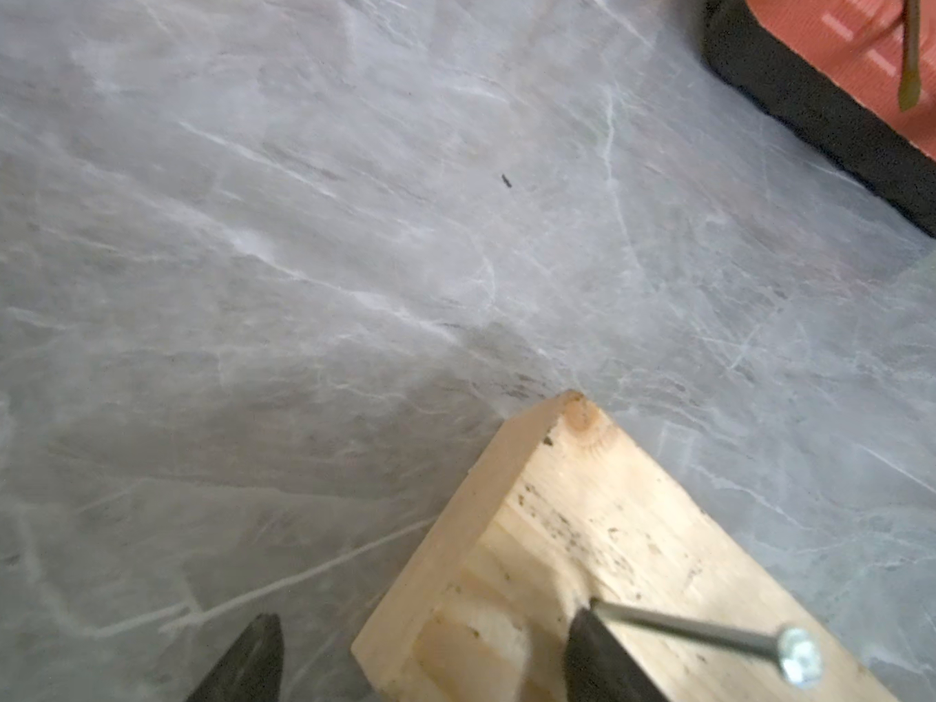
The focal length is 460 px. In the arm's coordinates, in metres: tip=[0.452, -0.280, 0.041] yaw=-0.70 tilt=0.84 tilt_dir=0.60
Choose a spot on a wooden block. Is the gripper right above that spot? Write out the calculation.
Wooden block: pixel (584, 514)
Where the gripper would land: (420, 642)
Gap right in the picture ≈ 0.036 m
Gap up in the picture ≈ 0.024 m
Picture right, in the arm's axes = (cos(yaw), sin(yaw)) = (cos(-0.70), sin(-0.70)) = (0.765, -0.644)
Picture up, in the arm's axes = (-sin(yaw), cos(yaw)) = (0.644, 0.765)
Move = gap right * picture right + gap up * picture up = 0.036 * (0.765, -0.644) + 0.024 * (0.644, 0.765) = (0.043, -0.005) m
Goal = tip + move = (0.452, -0.280) + (0.043, -0.005) = (0.495, -0.285) m
Length of the move = sqrt(0.043^2 + (-0.005)^2) = 0.043 m
Lined up (within 0.02 m)? 0.043 >= 0.02, so no
